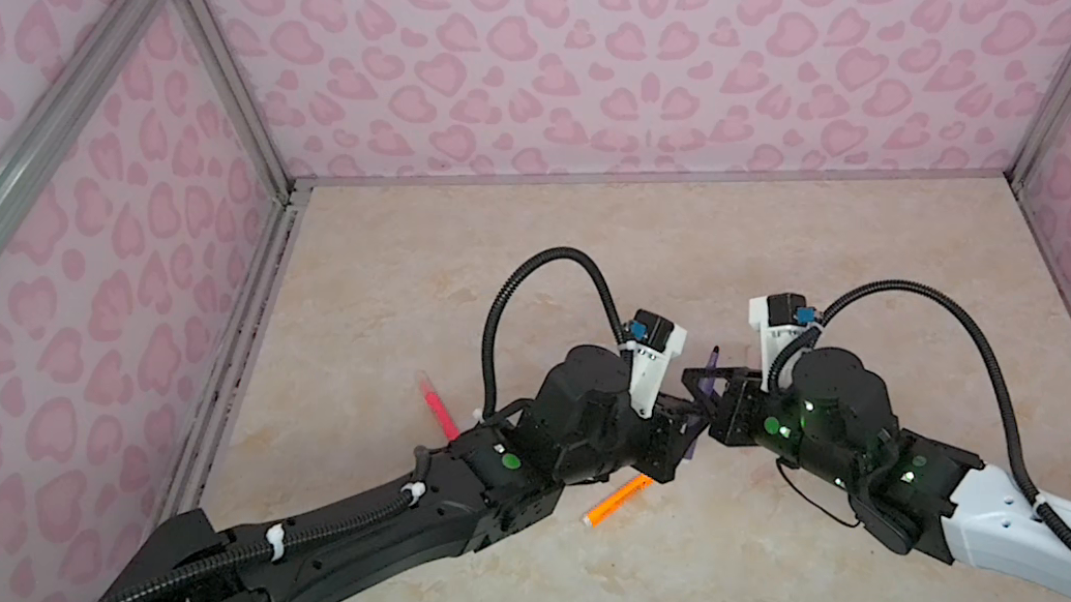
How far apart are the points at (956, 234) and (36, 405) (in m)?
1.18
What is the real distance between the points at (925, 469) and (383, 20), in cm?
85.9
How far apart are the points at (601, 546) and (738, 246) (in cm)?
48.1
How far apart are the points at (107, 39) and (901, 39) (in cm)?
97.6
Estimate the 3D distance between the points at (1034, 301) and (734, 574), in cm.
58.5
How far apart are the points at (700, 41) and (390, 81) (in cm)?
44.8
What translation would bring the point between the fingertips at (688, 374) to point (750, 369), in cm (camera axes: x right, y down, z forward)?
5.0, -1.7, -7.5
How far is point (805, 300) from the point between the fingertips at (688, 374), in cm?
14.7
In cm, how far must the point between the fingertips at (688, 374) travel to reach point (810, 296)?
15.4
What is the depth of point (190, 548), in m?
0.44
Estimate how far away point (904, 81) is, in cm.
113.8
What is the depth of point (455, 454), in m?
0.59
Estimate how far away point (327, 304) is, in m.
1.08
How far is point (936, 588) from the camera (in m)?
0.84
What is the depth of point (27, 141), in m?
0.72
